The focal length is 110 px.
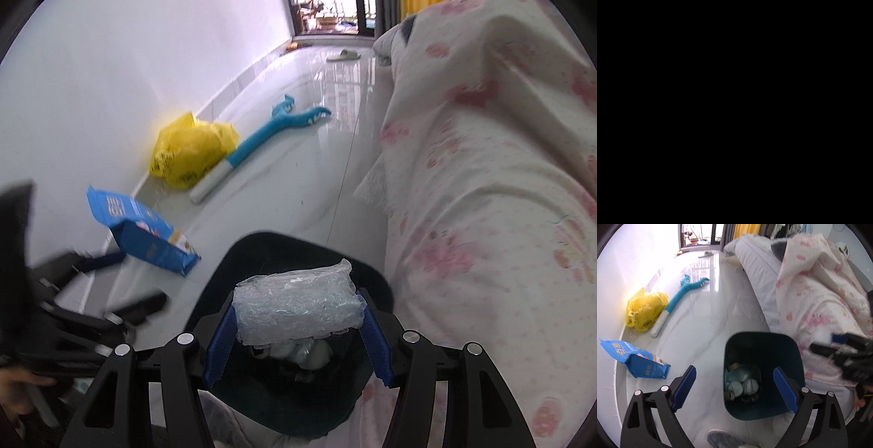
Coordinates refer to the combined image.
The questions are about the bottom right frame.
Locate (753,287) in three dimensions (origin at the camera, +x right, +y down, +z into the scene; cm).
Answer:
(10.5, -28.1, 52.6)

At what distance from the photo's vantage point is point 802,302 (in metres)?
0.243

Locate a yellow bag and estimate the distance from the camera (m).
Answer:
[645,310], 0.431 m

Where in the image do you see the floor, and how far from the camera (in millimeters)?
(704,320), 617 millimeters

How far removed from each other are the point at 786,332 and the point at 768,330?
32.9 cm

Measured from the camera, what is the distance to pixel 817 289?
204 millimetres

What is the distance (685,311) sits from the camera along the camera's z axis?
0.633 metres

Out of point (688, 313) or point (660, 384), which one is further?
point (688, 313)

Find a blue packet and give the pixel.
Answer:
(638,360)

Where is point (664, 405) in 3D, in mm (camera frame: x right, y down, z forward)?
(-48, 46, 50)

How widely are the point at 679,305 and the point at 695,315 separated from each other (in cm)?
17.5

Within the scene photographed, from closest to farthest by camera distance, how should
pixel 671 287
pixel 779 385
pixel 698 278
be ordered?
1. pixel 779 385
2. pixel 671 287
3. pixel 698 278

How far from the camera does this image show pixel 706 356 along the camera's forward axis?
51.8 cm

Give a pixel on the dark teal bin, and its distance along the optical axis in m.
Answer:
(763,344), 0.340 m

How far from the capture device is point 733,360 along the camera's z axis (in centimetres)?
45.0

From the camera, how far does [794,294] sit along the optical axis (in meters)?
0.267

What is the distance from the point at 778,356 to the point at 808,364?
137mm

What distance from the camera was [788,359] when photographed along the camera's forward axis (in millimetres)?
311

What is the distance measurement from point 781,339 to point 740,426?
1.443 feet

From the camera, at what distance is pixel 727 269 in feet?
3.169

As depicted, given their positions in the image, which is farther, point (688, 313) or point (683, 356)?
point (688, 313)
